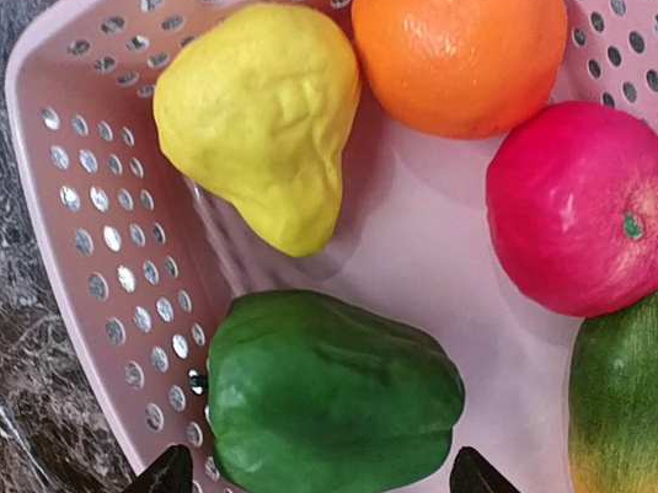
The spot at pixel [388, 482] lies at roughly 12.7 cm from the camera.
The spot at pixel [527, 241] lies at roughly 11.8 cm from the camera.
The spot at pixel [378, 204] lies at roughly 17.3 cm from the camera.
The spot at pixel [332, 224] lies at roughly 15.2 cm from the camera.
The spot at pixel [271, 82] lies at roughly 11.1 cm from the camera.
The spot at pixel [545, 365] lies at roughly 16.9 cm from the camera.
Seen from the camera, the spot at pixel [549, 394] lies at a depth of 17.0 cm.
